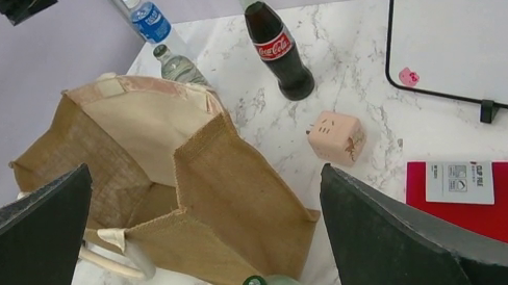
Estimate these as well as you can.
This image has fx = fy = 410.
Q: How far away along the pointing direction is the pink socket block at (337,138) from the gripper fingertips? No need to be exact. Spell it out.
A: Two hundred fifty-nine millimetres
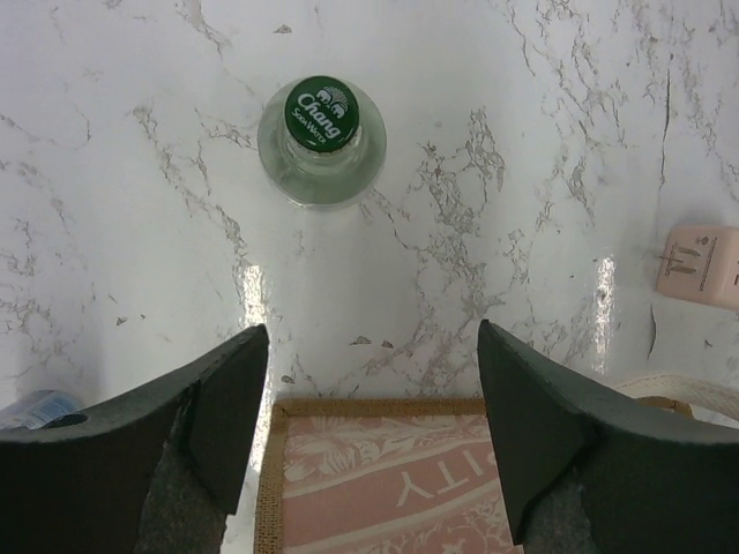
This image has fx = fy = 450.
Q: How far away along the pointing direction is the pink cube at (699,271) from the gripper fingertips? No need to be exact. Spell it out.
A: One hundred twenty-nine millimetres
